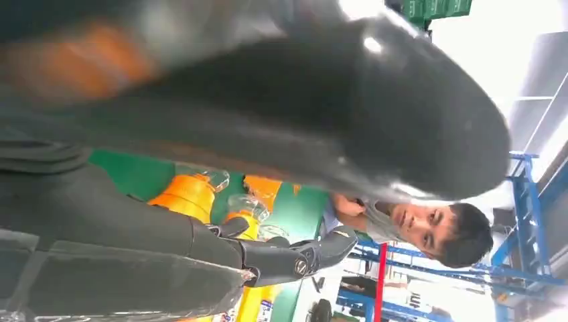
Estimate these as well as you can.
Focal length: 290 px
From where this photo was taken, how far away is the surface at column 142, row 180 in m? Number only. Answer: 0.280
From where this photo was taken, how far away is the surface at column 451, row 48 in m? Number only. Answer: 3.176
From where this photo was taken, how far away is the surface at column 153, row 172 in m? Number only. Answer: 0.291
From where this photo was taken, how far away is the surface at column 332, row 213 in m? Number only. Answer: 0.984
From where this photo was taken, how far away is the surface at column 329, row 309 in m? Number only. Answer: 0.848
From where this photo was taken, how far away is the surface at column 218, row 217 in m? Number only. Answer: 0.400
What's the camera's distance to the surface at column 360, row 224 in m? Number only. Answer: 0.971
